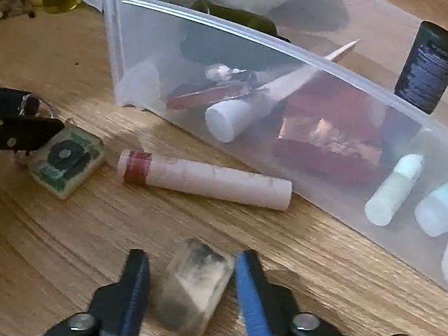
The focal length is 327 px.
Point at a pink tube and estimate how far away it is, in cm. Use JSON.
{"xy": [207, 175], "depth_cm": 15.1}
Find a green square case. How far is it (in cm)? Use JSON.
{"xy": [66, 160], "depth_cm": 15.6}
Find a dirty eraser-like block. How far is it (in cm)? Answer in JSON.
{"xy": [194, 297], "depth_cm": 11.5}
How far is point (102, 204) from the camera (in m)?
0.154
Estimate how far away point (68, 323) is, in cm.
7.4
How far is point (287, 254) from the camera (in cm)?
14.0
